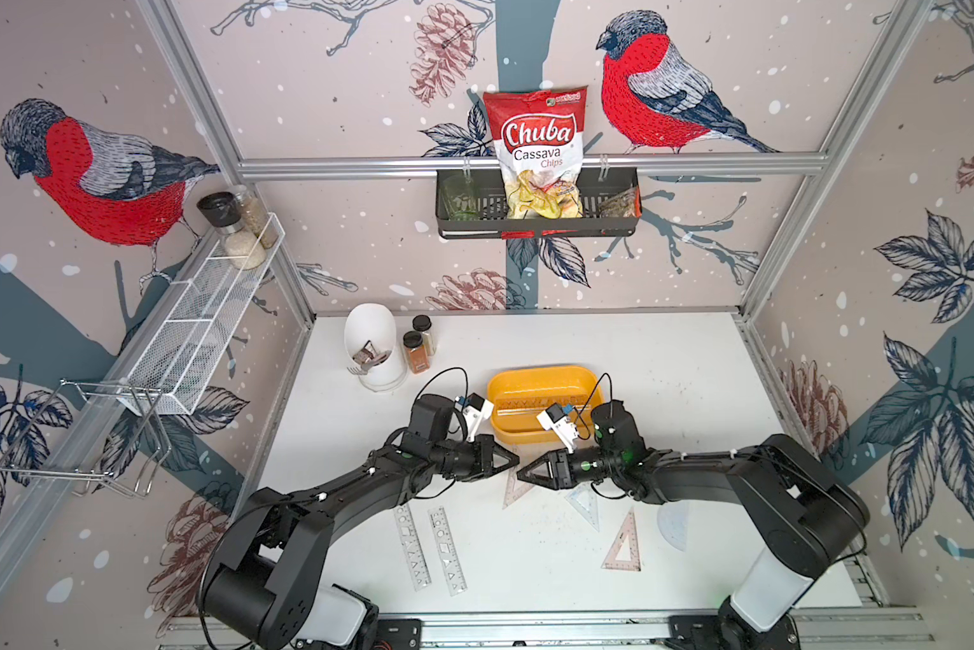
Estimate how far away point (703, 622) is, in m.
0.758
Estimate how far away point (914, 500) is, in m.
0.777
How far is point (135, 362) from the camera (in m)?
0.668
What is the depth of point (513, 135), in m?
0.817
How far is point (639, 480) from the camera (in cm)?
69.9
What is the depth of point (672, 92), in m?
0.876
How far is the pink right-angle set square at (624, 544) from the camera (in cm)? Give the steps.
Actual size ≈ 9.4 cm
Endpoints: (621, 570), (626, 517)
Size in pixels = sqrt((626 - 621)^2 + (570 - 517)^2) = 53 px
Focal length ≈ 460 px
Depth = focal length * actual size / size in pixels = 460 * 9.4 / 53 = 81.6 cm
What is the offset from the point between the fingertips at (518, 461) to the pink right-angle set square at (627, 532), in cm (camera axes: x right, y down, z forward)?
20.5, 13.7, 2.4
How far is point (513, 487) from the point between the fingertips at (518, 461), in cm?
4.6
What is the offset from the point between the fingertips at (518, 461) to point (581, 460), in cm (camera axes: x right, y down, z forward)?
10.7, -1.4, -5.1
